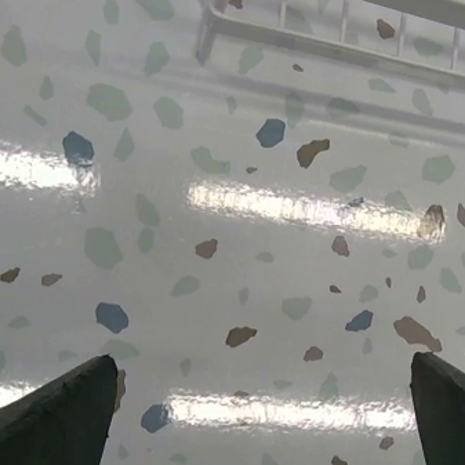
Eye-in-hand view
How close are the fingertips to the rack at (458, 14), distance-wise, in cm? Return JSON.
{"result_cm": 12.5}

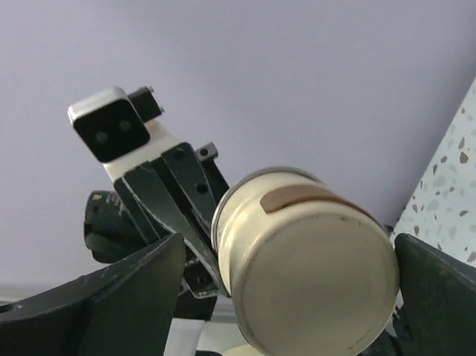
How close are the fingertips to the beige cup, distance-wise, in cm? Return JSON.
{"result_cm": 2.6}

